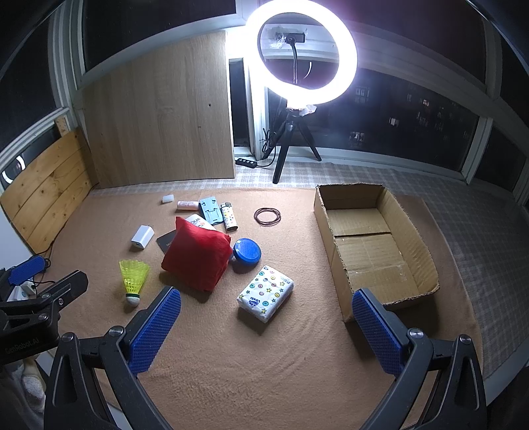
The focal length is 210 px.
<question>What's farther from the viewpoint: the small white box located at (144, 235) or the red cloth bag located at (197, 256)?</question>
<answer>The small white box lies farther out.</answer>
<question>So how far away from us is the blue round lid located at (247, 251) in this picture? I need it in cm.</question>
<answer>It's about 34.3 centimetres away.</answer>
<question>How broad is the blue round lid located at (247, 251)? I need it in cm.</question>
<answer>About 5.0 centimetres across.</answer>
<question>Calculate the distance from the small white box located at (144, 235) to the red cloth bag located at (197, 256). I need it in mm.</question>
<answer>Somewhere around 175 millimetres.</answer>
